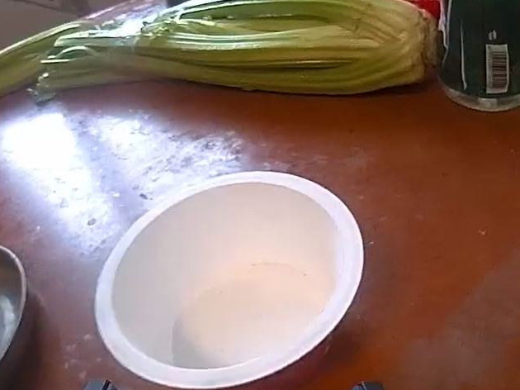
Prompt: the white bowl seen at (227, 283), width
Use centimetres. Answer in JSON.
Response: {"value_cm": 10.7}

